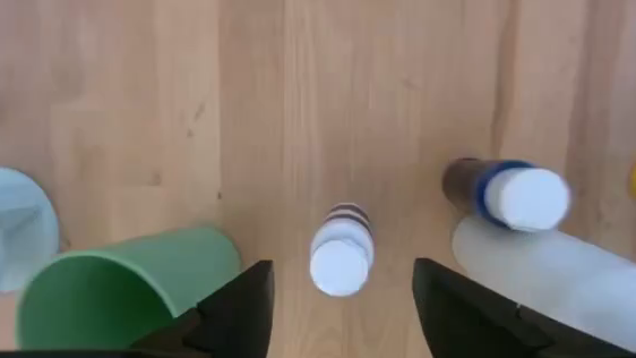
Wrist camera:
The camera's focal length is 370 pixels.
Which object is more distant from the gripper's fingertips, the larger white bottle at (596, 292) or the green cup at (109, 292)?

the green cup

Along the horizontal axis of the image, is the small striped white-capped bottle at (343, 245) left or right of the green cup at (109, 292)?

right

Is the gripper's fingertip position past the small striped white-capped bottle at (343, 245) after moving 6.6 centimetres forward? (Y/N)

Y

